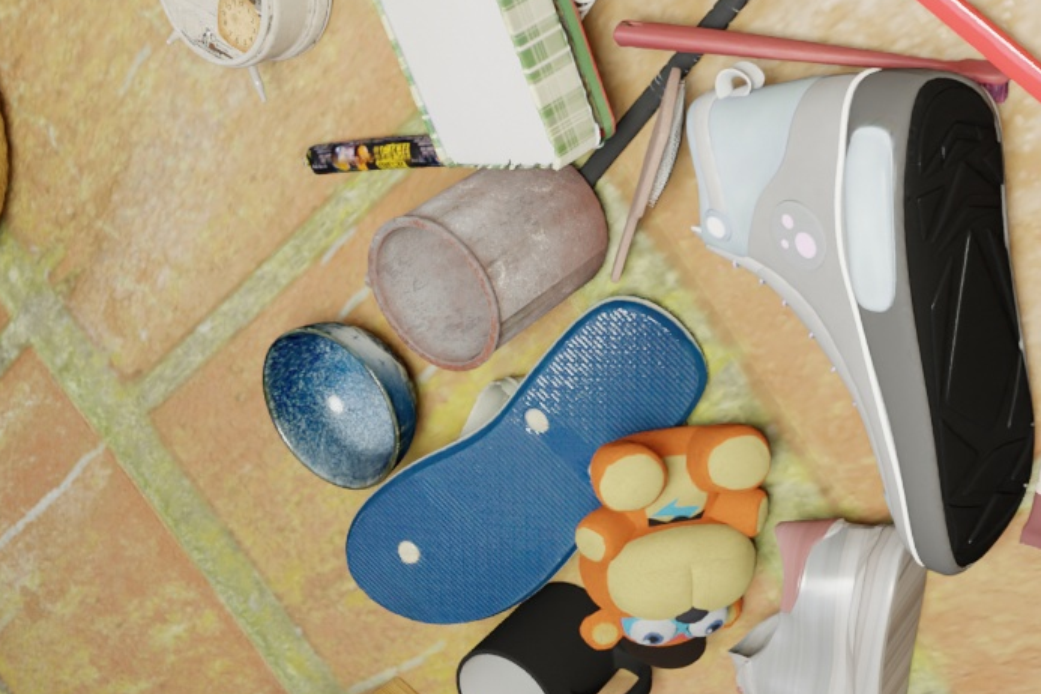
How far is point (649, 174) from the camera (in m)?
0.713
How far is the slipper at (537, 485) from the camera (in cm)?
85.6
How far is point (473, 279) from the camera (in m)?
0.718
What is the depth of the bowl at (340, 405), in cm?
90.7
